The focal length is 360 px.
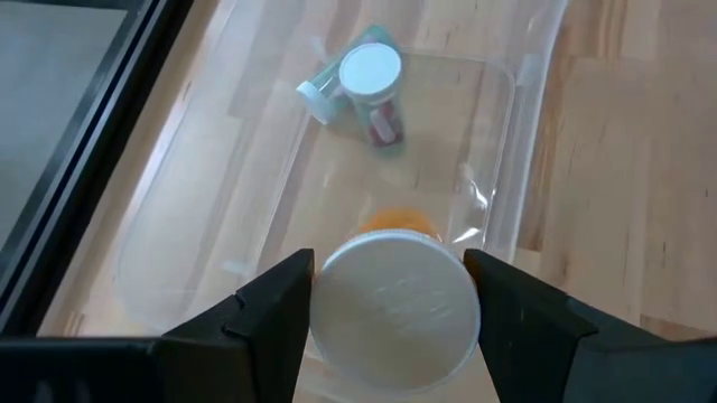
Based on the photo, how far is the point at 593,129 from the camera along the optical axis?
0.635ft

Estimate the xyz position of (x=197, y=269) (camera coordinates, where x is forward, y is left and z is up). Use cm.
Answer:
(21.5, 9.7, -3.9)

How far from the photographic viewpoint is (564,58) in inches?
8.25

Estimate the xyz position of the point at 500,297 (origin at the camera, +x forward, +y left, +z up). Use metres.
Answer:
(0.083, -0.032, -0.021)

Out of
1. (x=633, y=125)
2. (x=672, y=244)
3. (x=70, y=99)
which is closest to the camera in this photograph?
(x=672, y=244)

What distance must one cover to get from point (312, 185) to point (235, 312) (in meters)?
0.154

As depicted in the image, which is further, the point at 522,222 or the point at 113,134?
the point at 113,134

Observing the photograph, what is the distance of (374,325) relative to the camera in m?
0.092

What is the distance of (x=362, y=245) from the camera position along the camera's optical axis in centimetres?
9.0

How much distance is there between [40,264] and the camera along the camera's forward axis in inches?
8.87

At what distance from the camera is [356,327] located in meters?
0.093

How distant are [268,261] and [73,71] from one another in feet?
5.923

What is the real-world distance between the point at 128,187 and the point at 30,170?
60.75 inches

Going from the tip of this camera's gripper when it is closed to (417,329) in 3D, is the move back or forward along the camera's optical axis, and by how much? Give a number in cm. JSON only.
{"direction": "back", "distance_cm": 1.8}

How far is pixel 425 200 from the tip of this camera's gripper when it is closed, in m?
0.096

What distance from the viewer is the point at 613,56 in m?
0.203

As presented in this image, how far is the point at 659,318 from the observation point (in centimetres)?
16.1

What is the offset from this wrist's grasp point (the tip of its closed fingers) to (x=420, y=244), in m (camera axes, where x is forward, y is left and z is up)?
(-0.021, -0.005, 0.009)

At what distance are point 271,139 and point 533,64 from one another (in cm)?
16.6

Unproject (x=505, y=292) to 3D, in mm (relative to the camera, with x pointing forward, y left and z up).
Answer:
(81, -33, -20)

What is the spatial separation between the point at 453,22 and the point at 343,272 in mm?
206

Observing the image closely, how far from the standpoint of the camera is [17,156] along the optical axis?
1382mm

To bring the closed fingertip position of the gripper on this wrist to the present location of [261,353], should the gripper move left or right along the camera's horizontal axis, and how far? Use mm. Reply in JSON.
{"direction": "left", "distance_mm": 27}

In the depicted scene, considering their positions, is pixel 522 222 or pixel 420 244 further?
pixel 522 222

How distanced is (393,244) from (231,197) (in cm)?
16.4

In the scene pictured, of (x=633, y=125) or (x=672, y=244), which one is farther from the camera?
(x=633, y=125)

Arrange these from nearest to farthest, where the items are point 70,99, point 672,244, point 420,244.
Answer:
point 420,244
point 672,244
point 70,99
